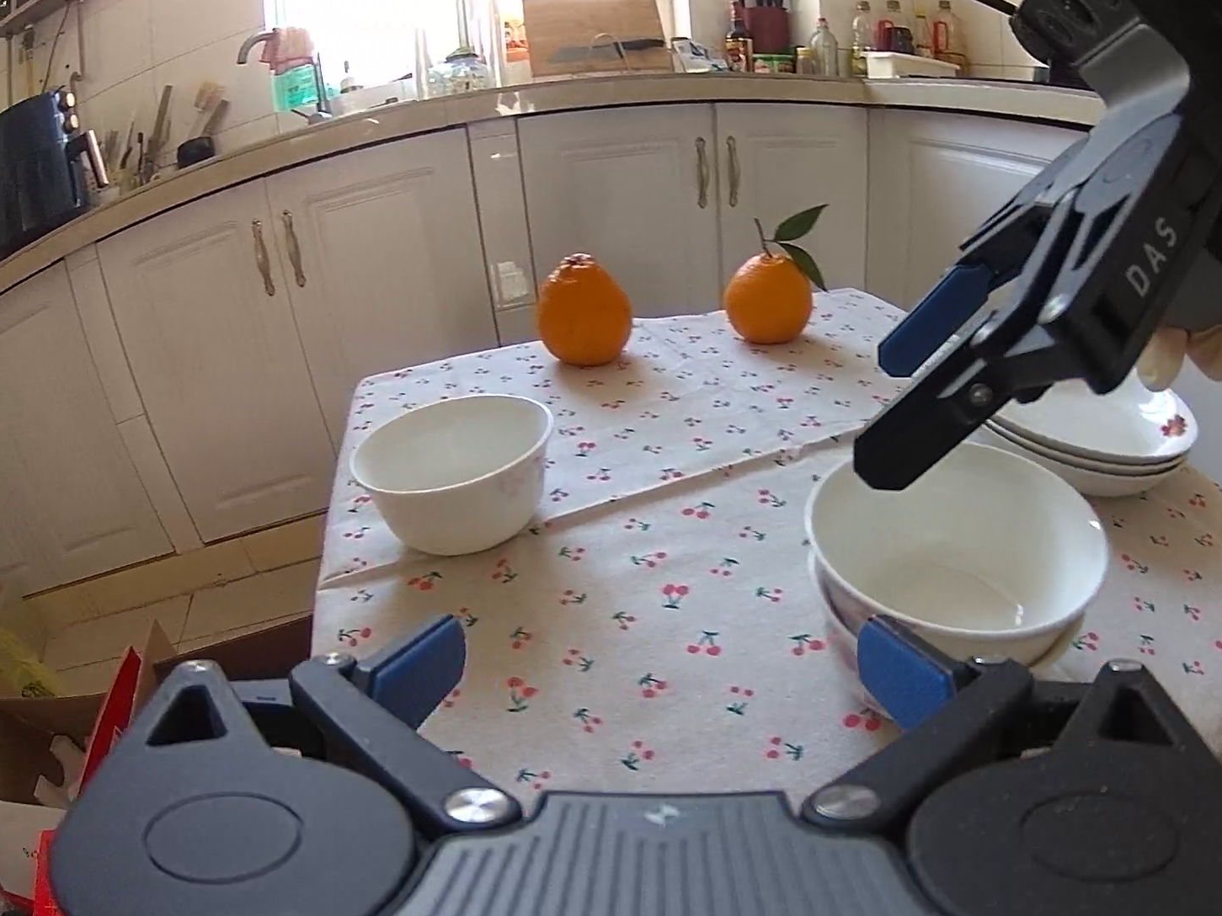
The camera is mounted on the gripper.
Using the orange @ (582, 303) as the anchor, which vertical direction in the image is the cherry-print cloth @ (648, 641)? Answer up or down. down
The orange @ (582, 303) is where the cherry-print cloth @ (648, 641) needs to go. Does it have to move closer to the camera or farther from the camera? farther
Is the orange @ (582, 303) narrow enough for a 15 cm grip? yes
